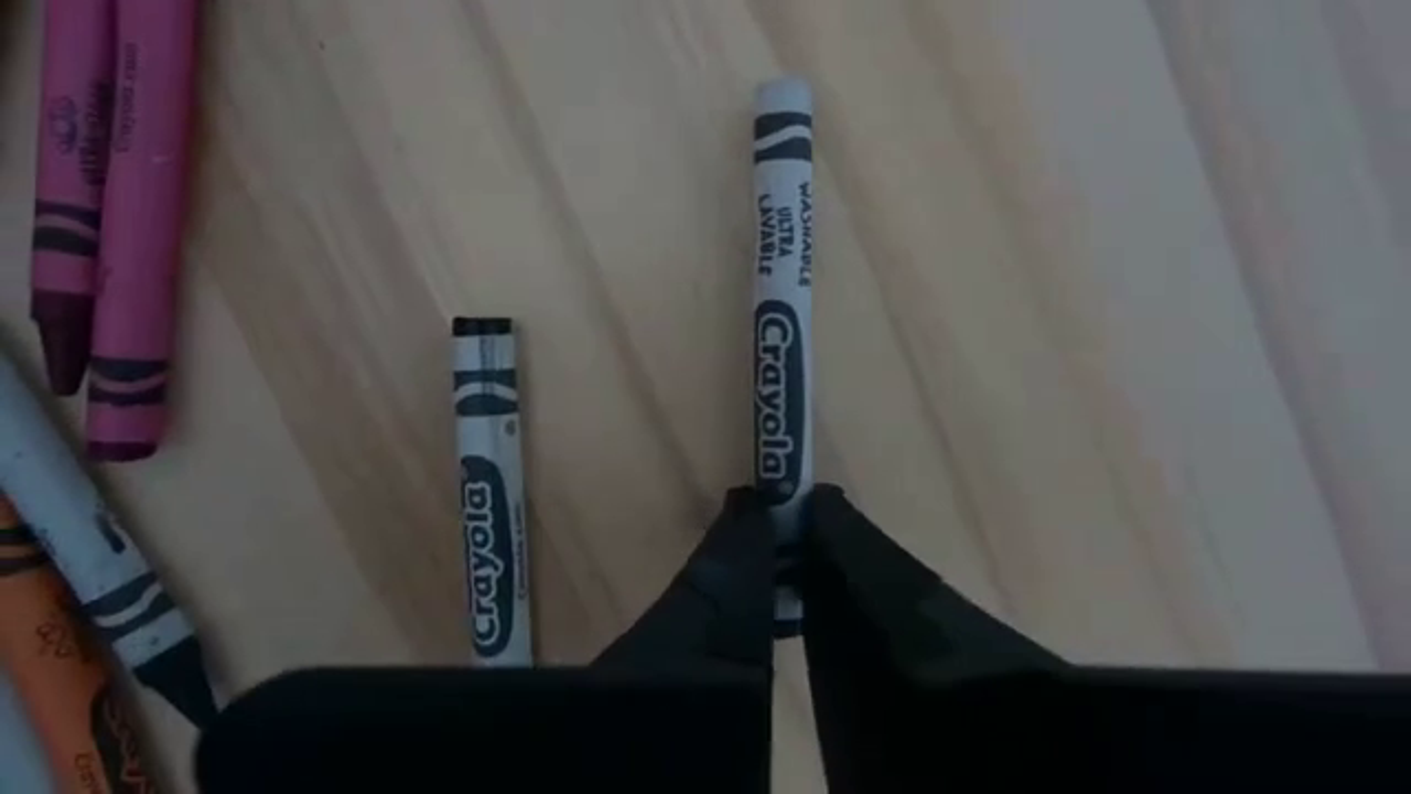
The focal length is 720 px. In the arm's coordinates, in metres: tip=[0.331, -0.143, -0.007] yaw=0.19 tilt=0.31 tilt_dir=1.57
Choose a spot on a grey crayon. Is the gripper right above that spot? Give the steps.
Grey crayon: pixel (777, 309)
Where the gripper would land: (781, 522)
Error right in the picture ~ -0.002 m
Error up in the picture ~ 0.032 m
Picture right, in the arm's axes = (cos(yaw), sin(yaw)) = (cos(0.19), sin(0.19)) = (0.982, 0.189)
Picture up, in the arm's axes = (-sin(yaw), cos(yaw)) = (-0.189, 0.982)
Move = error right * picture right + error up * picture up = -0.002 * (0.982, 0.189) + 0.032 * (-0.189, 0.982) = (-0.008, 0.031) m
Target = tip + move = (0.331, -0.143) + (-0.008, 0.031) = (0.323, -0.112) m
Distance to move = sqrt((-0.008)**2 + 0.031**2) = 0.032 m
Lined up (within 0.02 m)? 0.032 >= 0.02, so no
